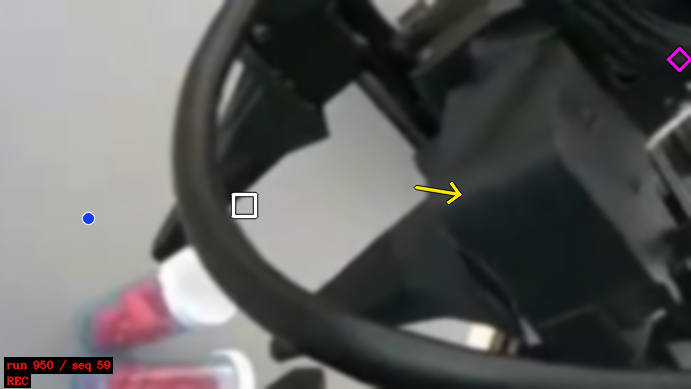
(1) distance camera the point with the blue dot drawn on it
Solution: around 12.9 inches
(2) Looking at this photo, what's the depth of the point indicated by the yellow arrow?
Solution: around 6.9 inches
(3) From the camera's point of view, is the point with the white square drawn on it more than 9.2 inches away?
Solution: yes
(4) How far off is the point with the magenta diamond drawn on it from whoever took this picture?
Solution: around 7.4 inches
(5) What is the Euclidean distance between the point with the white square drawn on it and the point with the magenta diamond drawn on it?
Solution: around 9.2 inches
